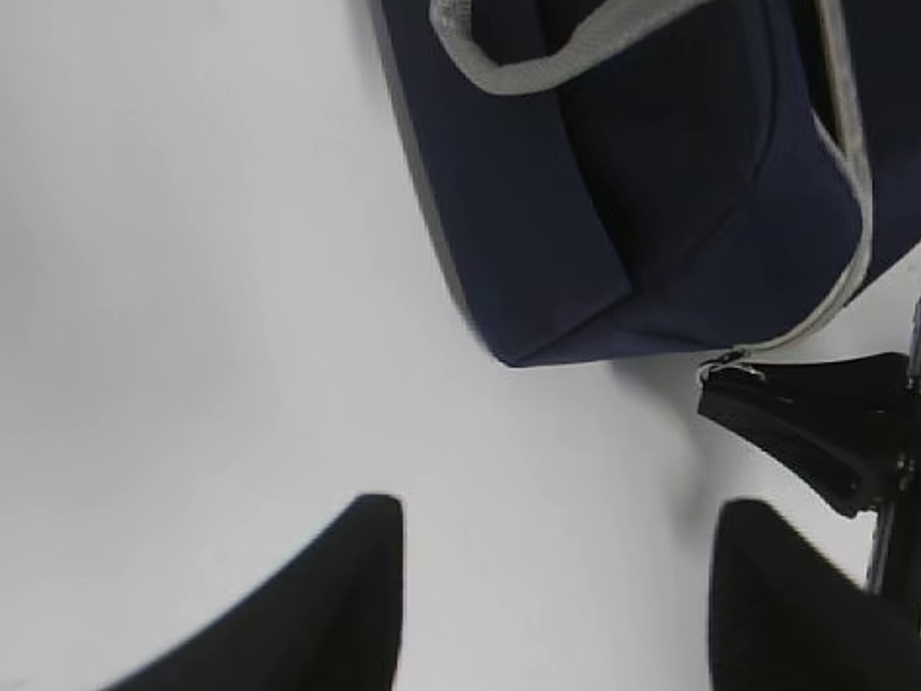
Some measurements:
> to get to the grey strap handle at pixel 643,12, which way does the gripper go and how far on each axis
Use mm. No need to be exact. Number only. Use signs: + is left and down and forward.
(-22, -64, 180)
